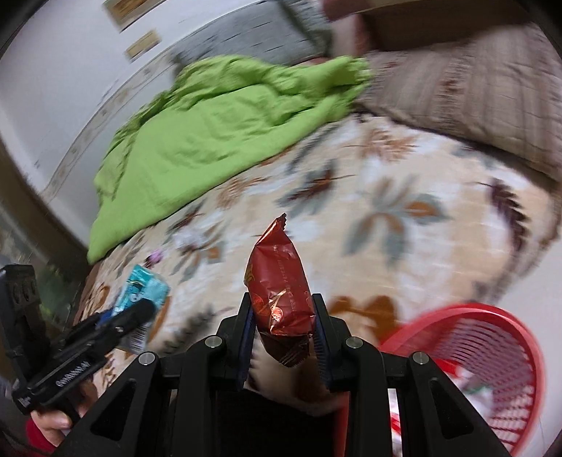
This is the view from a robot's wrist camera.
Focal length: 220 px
* **estimated 3D distance, pixel x=301, y=178 to pixel x=318, y=272:** 0.249 metres
* **estimated 3D distance, pixel x=103, y=255 to pixel x=210, y=126:** 0.673 metres
* **estimated 3D distance, pixel x=329, y=188 to pixel x=414, y=104:** 0.297 metres
* **pixel x=301, y=178 distance to camera:** 0.457 metres
* **more distant: pixel x=210, y=126 or pixel x=321, y=209:** pixel x=210, y=126
